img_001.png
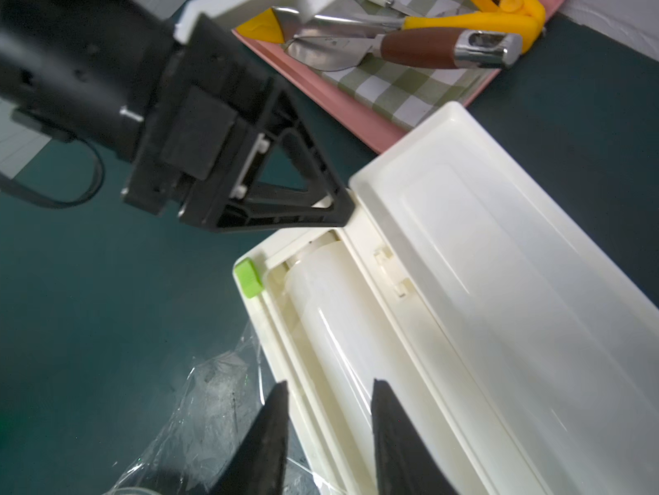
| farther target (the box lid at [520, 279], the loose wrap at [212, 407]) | the loose wrap |
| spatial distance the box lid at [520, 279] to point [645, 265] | 134 millimetres |
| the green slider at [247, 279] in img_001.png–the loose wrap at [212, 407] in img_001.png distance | 142 millimetres |
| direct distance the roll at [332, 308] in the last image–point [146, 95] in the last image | 134 millimetres |
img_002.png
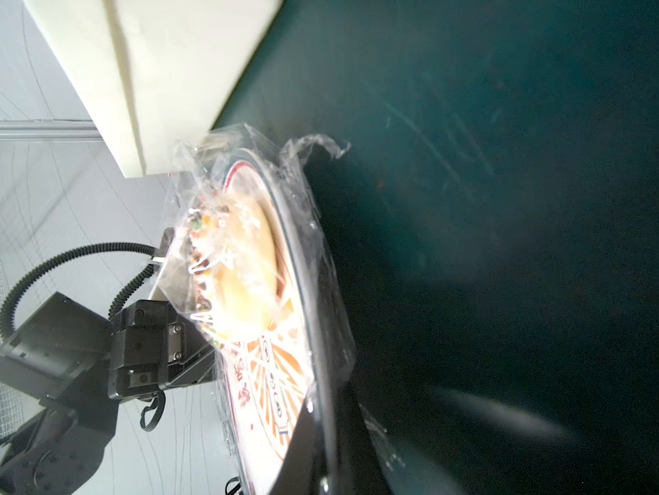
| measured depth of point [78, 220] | 603 millimetres |
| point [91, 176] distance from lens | 626 millimetres |
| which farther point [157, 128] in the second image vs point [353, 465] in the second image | point [157, 128] in the second image |
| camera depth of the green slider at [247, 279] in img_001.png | 173 millimetres |
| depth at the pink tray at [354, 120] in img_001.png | 282 millimetres |
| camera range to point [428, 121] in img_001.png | 176 millimetres |
